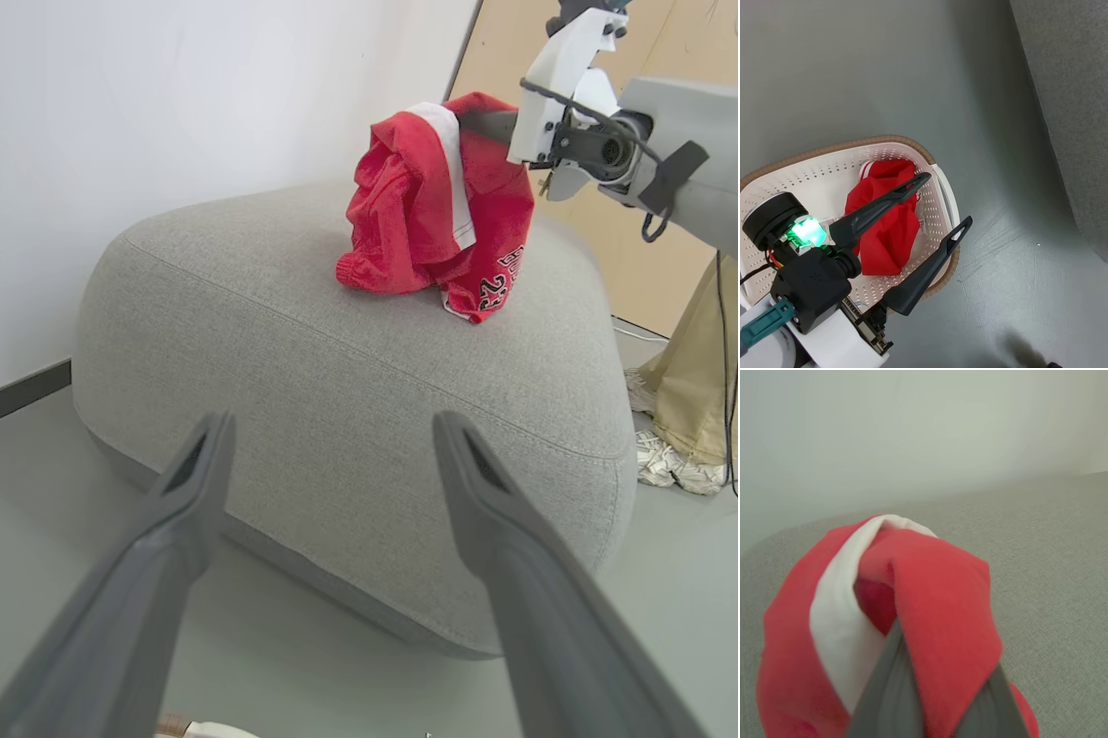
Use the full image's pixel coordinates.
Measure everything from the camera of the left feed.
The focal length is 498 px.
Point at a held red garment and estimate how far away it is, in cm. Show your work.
Pixel: (422, 221)
Endpoints: (353, 181), (532, 220)
Apparent size = √((532 - 353)² + (220 - 181)²) = 183 px
Actual size ≈ 15.4 cm
Depth = focal length · actual size / apparent size = 498 · 15.4 / 183 = 41.9 cm
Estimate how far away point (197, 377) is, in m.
0.46
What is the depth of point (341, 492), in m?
0.45
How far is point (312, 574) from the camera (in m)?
0.54
